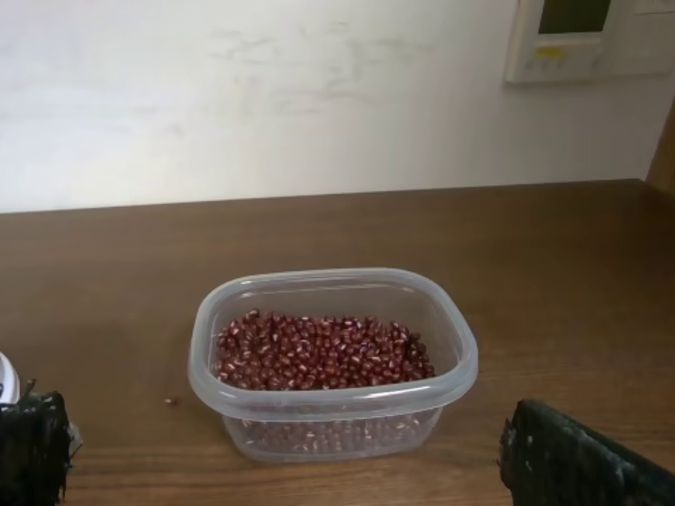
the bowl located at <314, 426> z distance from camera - 9.6 inches
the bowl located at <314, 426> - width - 6.1 inches
